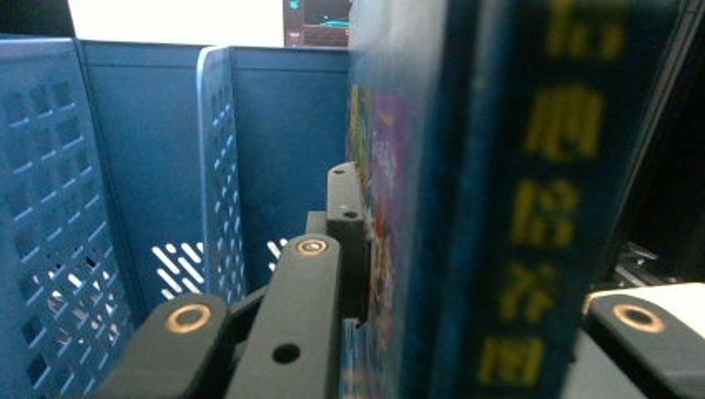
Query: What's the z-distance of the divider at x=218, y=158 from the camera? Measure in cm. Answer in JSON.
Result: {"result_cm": 17.8}
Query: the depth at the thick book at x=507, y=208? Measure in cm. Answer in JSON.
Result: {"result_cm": 4.1}
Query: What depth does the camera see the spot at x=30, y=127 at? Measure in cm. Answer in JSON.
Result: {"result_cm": 16.5}
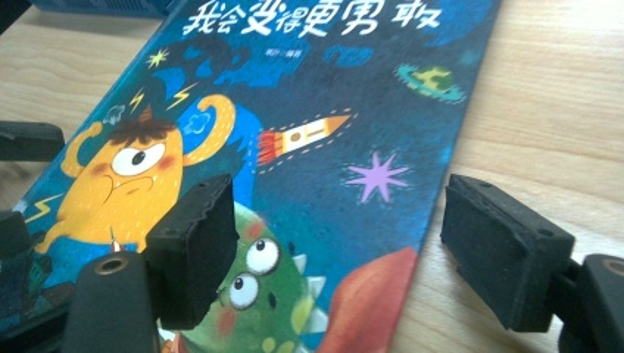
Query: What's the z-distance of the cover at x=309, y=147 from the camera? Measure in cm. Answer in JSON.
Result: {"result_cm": 13.1}
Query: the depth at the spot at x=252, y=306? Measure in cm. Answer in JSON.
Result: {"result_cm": 10.7}
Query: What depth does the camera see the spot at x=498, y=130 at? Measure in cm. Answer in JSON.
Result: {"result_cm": 11.8}
